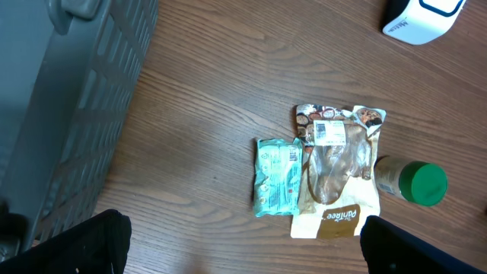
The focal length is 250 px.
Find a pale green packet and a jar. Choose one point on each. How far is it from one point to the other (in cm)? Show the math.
Pale green packet: at (279, 153), depth ≈ 38.2 cm
Jar: at (413, 180), depth ≈ 36.2 cm
Offset across the image ≈ 20.0 cm
Depth offset = 38.2 - 36.2 = 2.0 cm
Total distance = √(offset across the image² + depth offset²) = √(20.0² + 2.0²) = 20.1 cm
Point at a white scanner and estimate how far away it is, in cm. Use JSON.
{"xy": [420, 19], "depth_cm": 37.9}
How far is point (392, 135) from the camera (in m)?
0.448
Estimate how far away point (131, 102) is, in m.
0.357
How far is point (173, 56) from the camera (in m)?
0.365
